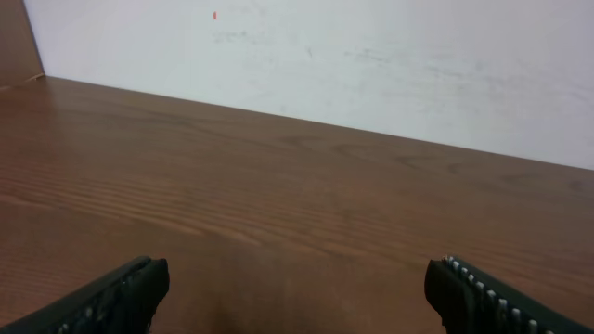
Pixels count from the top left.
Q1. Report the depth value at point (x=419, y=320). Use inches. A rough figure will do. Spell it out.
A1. eleven inches

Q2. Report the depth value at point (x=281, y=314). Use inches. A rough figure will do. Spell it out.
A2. ten inches

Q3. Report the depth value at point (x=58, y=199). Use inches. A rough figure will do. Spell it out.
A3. thirteen inches

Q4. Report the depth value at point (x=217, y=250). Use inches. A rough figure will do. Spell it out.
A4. twelve inches

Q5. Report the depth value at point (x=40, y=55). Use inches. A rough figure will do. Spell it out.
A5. twenty-three inches

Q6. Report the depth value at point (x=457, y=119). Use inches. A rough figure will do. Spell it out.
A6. twenty-three inches

